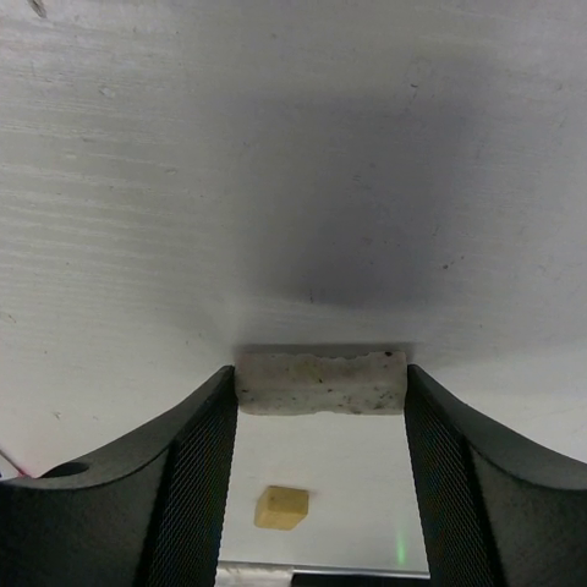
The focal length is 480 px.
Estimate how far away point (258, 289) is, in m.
0.123
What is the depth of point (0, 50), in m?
0.077
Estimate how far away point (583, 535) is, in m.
0.045
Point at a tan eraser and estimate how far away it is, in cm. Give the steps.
Location: (283, 506)
Opposite edges: (257, 505), (307, 511)
Size in pixels = sqrt((307 - 257)^2 + (511 - 505)^2) = 50 px
Actual size ≈ 2.7 cm
Distance from the camera = focal length * actual size / size in pixels = 480 * 2.7 / 50 = 25.9 cm
